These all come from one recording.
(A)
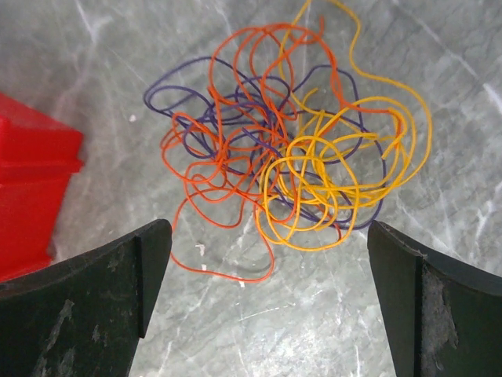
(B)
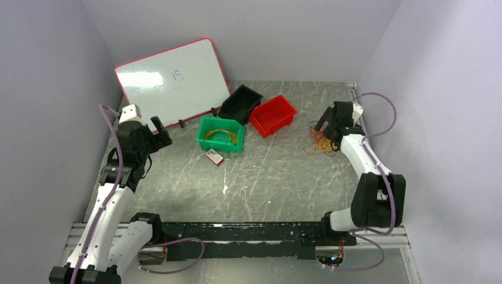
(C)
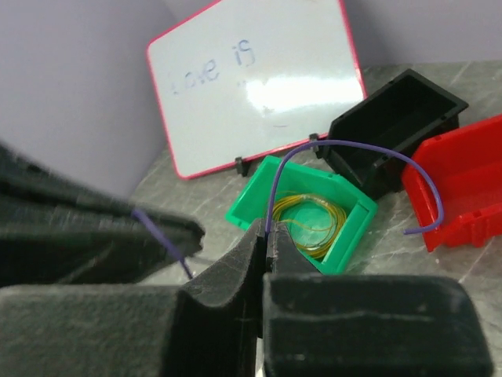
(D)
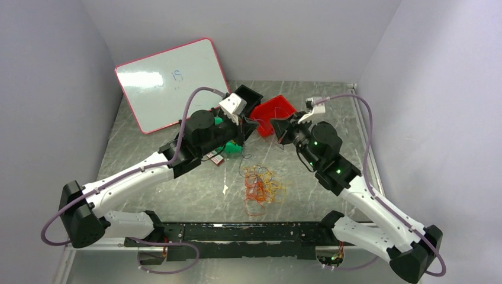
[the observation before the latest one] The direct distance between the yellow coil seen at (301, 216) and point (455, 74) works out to 349 millimeters.
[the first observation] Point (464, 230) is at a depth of 223 millimeters.
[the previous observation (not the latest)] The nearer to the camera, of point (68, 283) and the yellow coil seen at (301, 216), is point (68, 283).
